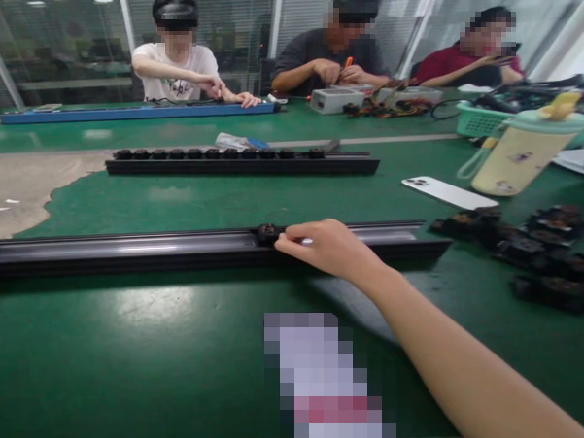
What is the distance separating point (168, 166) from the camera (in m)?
0.67

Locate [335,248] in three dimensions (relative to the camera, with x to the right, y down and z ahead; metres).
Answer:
(0.042, 0.042, 0.353)

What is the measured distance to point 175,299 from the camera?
35.6 centimetres

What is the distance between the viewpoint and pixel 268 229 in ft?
1.36

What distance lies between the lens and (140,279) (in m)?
0.38

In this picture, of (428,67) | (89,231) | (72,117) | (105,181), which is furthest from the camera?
(428,67)

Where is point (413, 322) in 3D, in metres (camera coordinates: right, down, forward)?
(0.101, 0.121, 0.317)

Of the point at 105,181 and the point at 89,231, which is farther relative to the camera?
the point at 105,181

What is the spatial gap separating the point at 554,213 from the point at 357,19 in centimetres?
133.7

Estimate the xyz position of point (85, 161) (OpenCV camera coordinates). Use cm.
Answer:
(-54.7, -20.7, 69.9)

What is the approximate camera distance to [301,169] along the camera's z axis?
2.460ft

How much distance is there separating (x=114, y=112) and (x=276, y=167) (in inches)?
31.53

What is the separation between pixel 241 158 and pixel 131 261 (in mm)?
430

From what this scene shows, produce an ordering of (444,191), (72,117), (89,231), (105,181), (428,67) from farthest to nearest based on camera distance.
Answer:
(428,67), (72,117), (444,191), (105,181), (89,231)

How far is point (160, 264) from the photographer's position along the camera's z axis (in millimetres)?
395

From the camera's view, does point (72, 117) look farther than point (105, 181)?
Yes

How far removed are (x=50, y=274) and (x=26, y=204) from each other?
27.1cm

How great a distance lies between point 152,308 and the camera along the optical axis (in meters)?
0.34

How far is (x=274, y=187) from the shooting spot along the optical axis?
674 millimetres

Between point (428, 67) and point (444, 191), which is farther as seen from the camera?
point (428, 67)

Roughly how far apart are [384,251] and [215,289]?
30.1cm

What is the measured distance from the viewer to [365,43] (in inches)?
58.99

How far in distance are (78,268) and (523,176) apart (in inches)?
30.10
